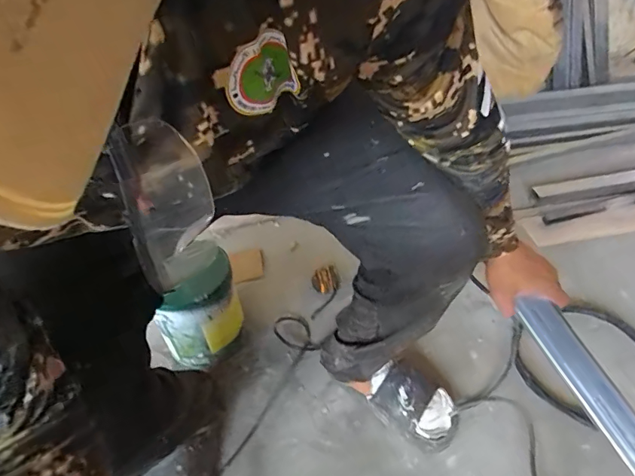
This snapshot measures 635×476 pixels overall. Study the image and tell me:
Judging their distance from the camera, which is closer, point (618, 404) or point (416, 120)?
point (416, 120)

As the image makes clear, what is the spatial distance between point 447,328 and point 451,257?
47.2 cm

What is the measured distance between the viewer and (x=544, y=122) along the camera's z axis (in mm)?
1468

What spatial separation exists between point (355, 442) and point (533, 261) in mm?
450

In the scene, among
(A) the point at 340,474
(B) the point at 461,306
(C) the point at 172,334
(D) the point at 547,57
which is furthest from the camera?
(D) the point at 547,57

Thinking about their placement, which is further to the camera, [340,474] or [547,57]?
[547,57]

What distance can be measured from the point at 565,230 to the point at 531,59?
0.587m

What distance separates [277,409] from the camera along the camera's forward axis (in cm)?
85.8

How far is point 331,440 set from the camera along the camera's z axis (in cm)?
80.1

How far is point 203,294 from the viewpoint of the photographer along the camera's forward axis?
0.814 metres

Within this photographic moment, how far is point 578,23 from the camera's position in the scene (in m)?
1.460

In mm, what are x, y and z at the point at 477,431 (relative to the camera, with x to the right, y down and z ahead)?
(285, 343, 767)

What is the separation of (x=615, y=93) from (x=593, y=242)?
768mm

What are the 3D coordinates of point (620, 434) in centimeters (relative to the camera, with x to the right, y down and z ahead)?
(38.5, 25.0, 53.7)

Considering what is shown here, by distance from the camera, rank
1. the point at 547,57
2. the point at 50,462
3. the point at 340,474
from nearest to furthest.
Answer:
the point at 50,462 → the point at 340,474 → the point at 547,57

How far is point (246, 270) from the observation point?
111.8cm

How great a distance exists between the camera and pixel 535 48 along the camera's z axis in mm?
1305

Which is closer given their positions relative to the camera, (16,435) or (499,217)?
(16,435)

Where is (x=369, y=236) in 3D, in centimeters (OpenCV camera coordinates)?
(6.2, -0.2, 52.0)

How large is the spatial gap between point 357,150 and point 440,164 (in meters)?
0.095

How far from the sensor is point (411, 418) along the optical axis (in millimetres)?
757

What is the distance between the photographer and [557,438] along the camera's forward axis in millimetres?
745

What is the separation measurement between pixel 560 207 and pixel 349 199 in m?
0.900
